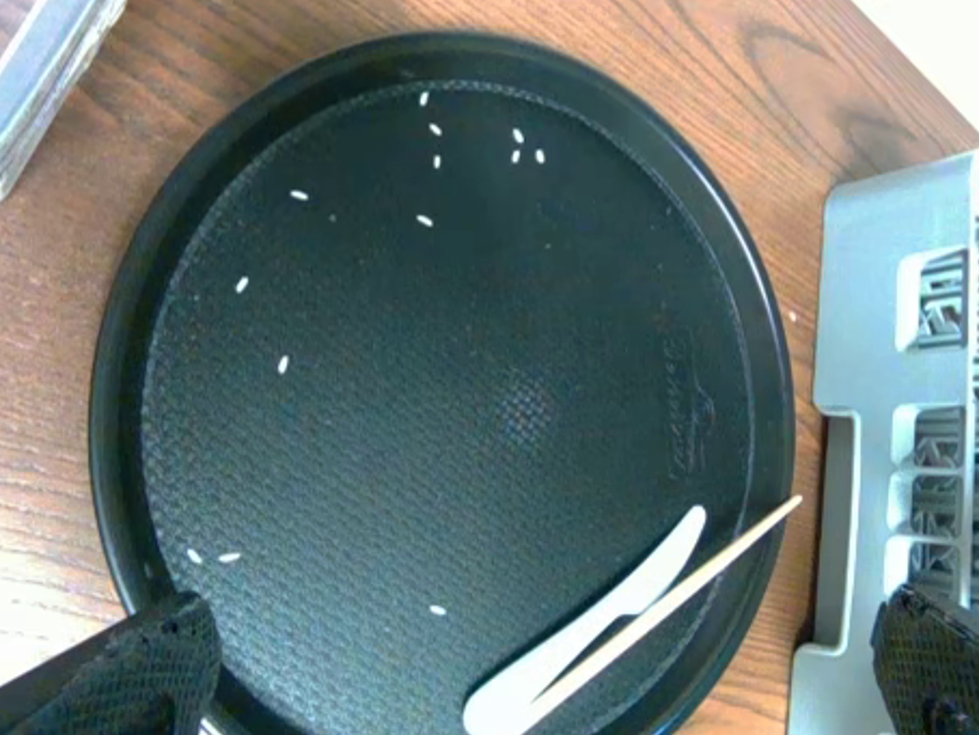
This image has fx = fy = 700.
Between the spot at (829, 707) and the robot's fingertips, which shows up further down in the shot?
In the shot, the spot at (829, 707) appears further down.

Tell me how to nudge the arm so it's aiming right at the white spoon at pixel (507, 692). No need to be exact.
Move 19 millimetres left and 200 millimetres down.

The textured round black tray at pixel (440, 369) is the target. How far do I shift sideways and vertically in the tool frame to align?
Move the gripper 49 millimetres left and 65 millimetres down.

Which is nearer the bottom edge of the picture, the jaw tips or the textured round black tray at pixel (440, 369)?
The jaw tips are nearer the bottom of the picture than the textured round black tray at pixel (440, 369).

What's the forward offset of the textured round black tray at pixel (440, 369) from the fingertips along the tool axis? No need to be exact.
219 millimetres forward.

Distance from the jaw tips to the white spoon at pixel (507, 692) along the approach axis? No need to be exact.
156 millimetres ahead.

